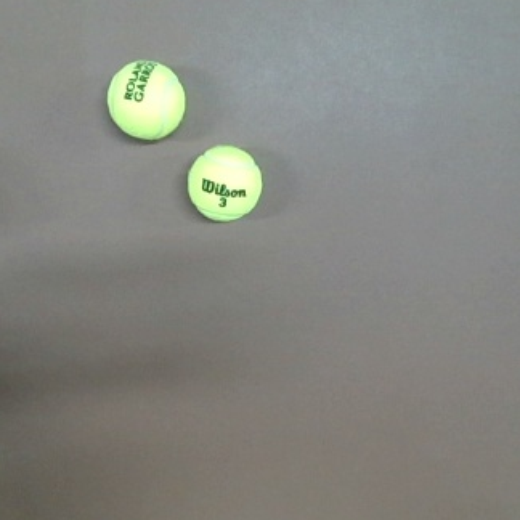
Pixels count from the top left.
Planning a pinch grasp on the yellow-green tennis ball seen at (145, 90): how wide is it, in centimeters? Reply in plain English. The yellow-green tennis ball seen at (145, 90) is roughly 6.6 centimeters across.
